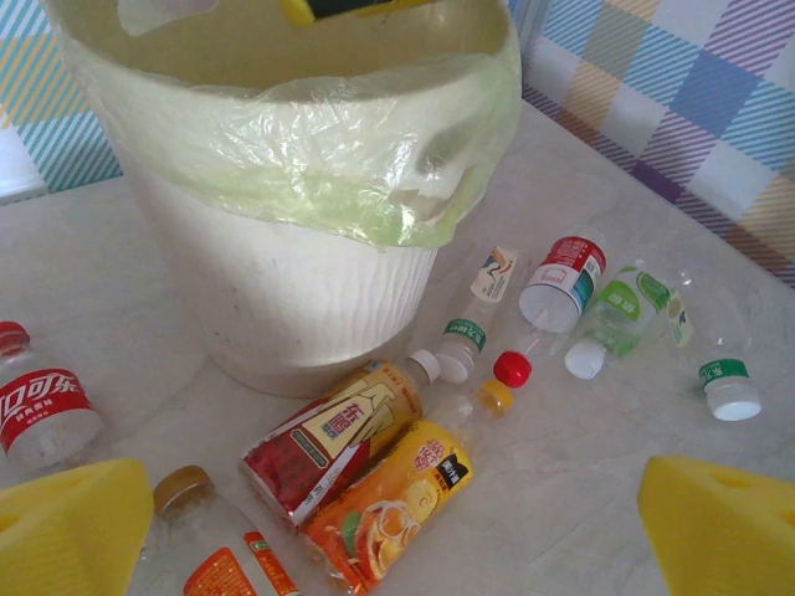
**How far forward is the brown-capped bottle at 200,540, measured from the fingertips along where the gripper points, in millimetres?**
150 mm.

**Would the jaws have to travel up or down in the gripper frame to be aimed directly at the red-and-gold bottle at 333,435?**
Down.

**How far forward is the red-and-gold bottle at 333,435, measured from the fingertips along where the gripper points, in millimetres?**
209 mm.

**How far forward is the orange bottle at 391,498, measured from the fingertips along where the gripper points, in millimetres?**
175 mm.

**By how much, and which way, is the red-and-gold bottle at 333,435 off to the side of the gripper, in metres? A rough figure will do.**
Left by 0.04 m.

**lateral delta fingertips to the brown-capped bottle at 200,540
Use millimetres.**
Left by 126 mm.

